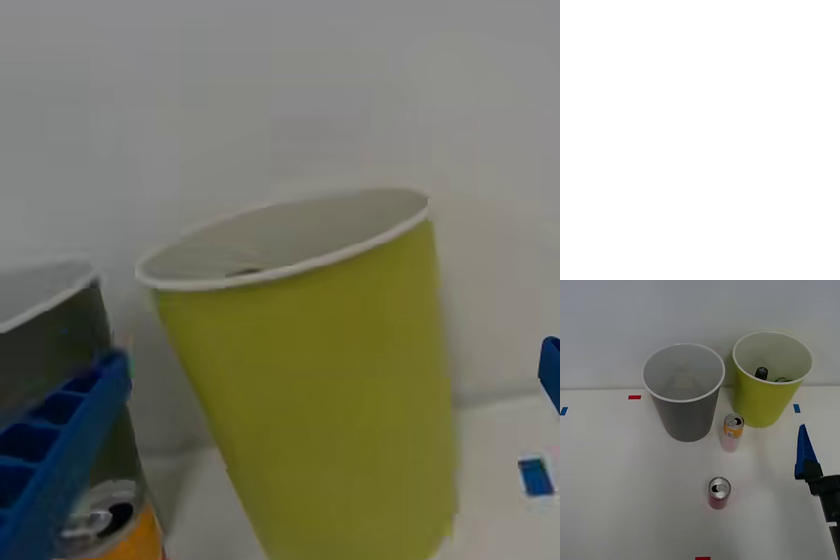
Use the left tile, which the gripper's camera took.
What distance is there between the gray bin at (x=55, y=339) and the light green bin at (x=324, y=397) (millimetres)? ~164 mm.
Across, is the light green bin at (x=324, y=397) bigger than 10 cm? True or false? True.
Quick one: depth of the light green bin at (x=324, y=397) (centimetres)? ~31.1 cm.
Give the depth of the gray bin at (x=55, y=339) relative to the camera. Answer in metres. ~0.328 m.
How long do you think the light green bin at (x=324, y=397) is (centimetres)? ~28.4 cm.
